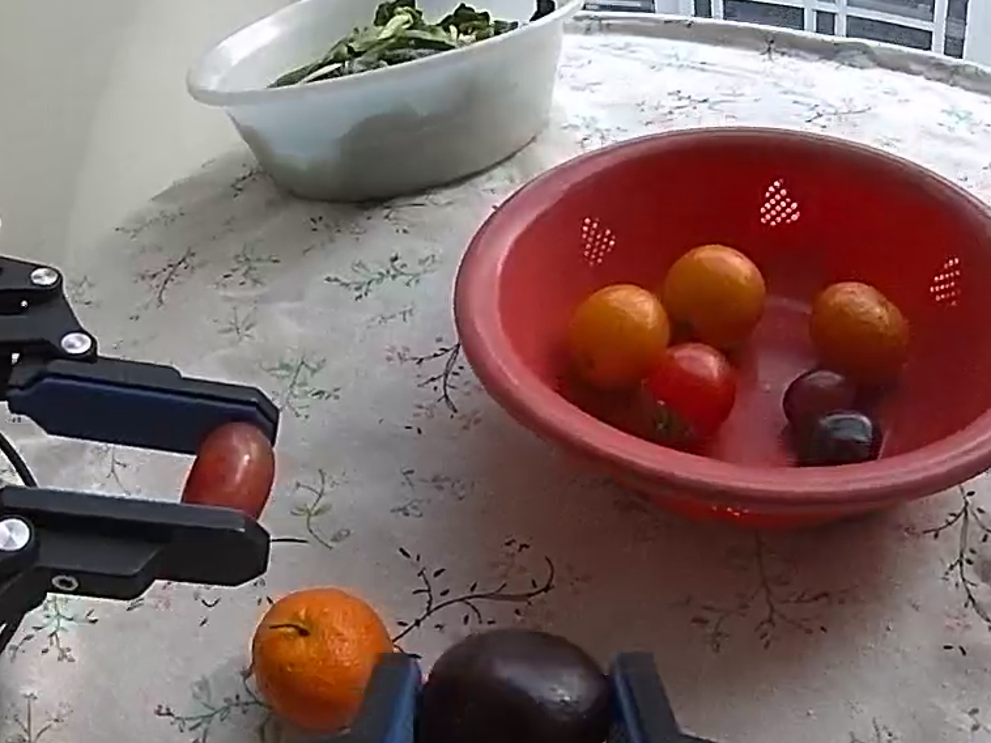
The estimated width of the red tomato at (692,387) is 2.9 cm.
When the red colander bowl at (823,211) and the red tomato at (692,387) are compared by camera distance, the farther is the red colander bowl.
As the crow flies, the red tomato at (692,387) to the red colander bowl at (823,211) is 11.4 cm.
